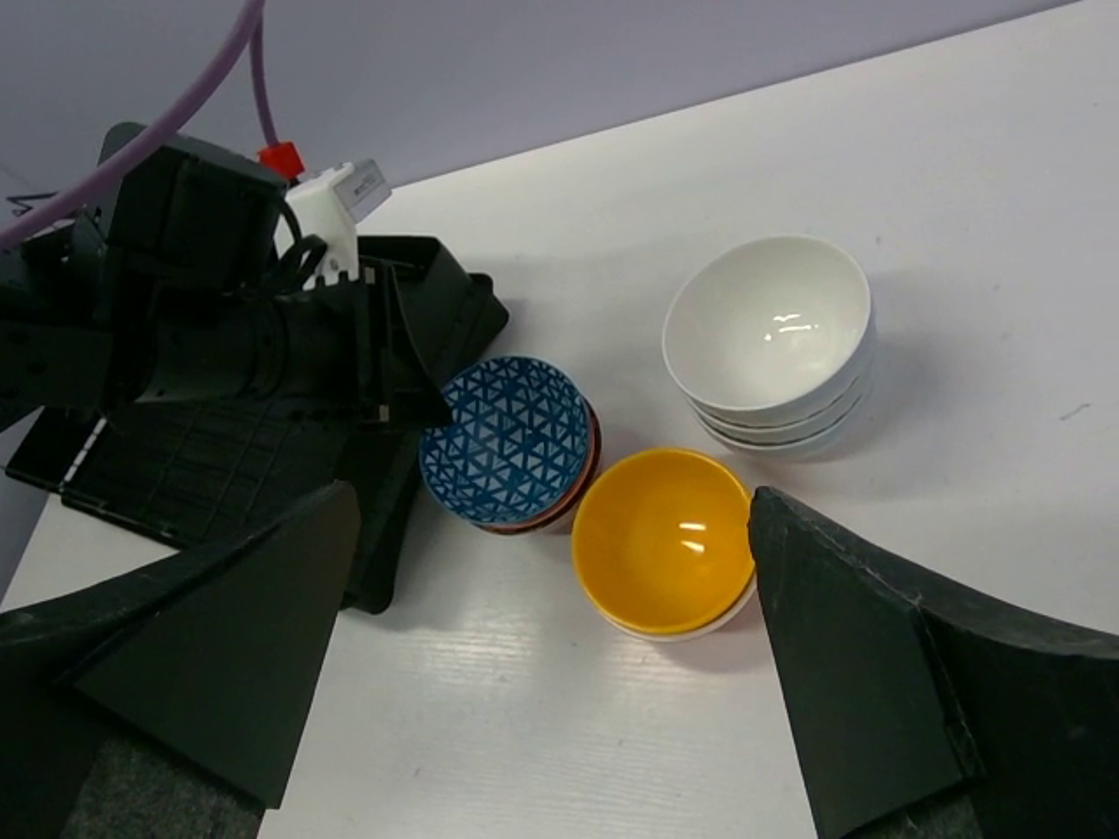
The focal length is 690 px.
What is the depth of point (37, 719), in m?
0.063
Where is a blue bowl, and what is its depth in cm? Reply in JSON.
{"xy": [514, 450], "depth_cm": 49.0}
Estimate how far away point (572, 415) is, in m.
0.466
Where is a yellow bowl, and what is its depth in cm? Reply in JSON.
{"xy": [658, 540], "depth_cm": 43.7}
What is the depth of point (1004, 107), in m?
0.519
